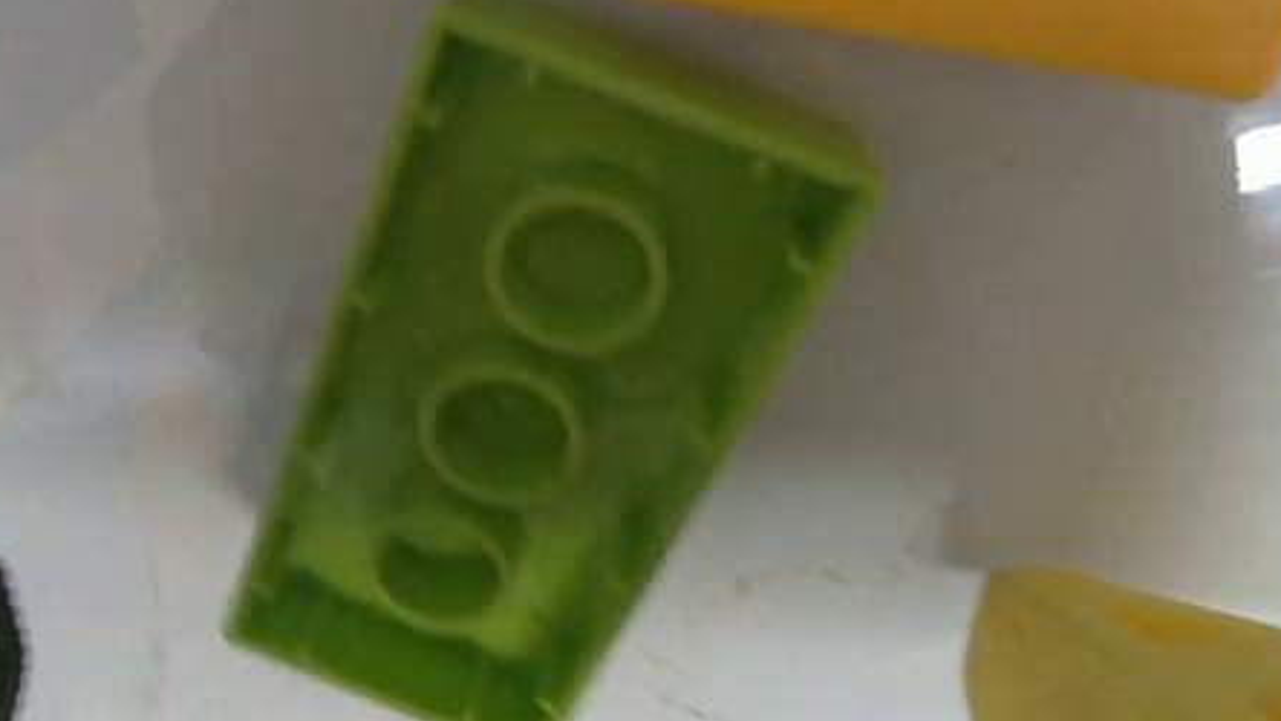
| gripper opening for the lime-green brick near (607, 235) (millimetres) | 31 |
| camera-to-lime-green brick near (607, 235) distance (millimetres) | 82 |
